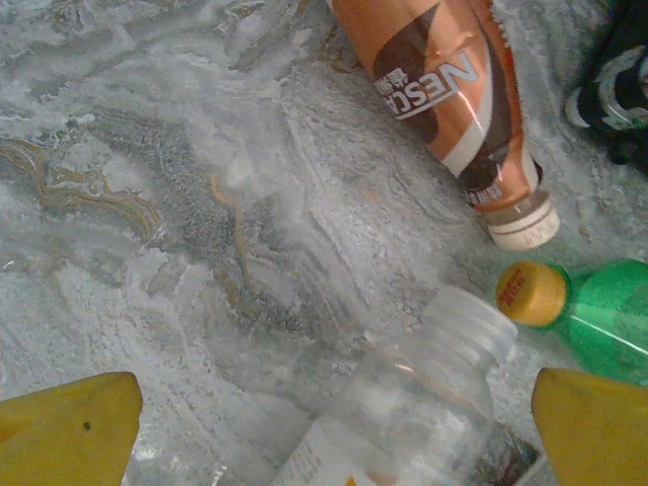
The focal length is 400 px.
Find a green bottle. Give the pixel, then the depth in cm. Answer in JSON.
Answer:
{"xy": [606, 318], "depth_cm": 17.9}

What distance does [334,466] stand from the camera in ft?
0.514

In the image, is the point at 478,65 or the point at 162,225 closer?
the point at 478,65

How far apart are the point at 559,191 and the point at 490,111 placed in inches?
3.66

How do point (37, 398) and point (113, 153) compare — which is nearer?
point (37, 398)

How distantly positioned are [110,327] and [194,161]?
0.289 ft

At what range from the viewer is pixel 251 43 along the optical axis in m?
0.194

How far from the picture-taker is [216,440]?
196 millimetres

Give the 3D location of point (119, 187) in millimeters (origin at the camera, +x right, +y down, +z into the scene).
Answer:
(-98, -26, 185)

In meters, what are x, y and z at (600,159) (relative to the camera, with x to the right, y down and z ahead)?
(0.160, -0.049, 0.231)

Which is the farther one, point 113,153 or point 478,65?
point 113,153

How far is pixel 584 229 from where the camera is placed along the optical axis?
0.755 ft

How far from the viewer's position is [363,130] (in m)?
0.205

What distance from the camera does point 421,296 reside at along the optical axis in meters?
0.213

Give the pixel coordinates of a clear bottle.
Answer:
(405, 405)

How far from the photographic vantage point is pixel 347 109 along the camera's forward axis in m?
0.203

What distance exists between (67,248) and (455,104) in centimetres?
18.4

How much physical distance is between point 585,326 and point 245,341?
161 millimetres

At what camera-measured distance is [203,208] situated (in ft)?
0.630
